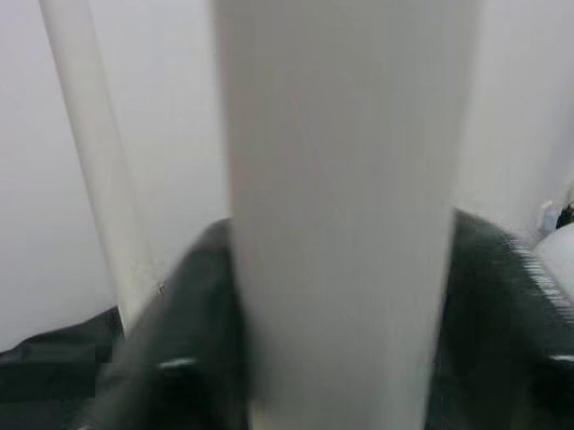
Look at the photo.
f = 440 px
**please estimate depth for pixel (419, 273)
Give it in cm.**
Pixel (419, 273) sits about 6.1 cm away.

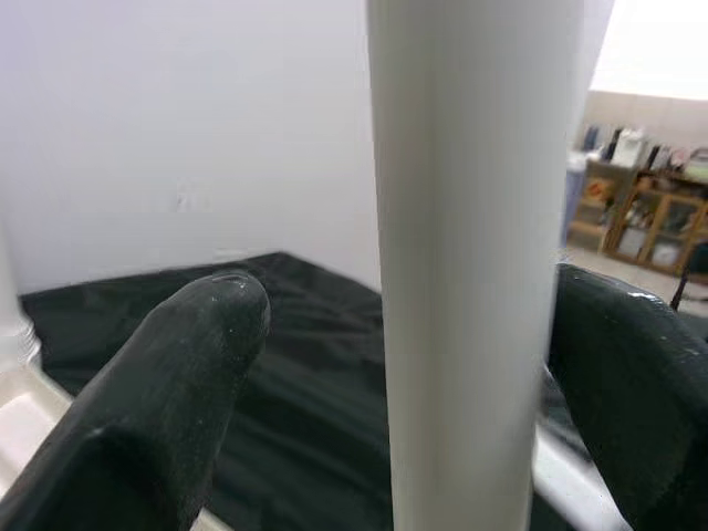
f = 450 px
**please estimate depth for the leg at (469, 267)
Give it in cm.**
The leg at (469, 267) sits about 6.7 cm away.

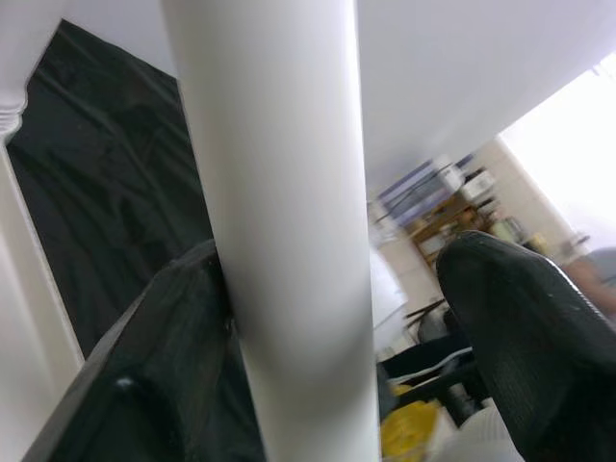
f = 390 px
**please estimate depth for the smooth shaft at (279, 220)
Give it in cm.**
The smooth shaft at (279, 220) sits about 7.1 cm away.

